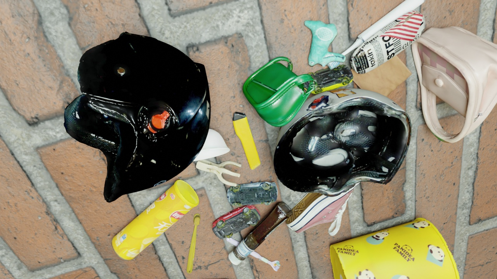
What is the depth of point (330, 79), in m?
0.72
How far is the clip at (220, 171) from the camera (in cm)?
78.3
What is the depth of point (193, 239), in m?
0.89
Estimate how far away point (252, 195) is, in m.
0.83
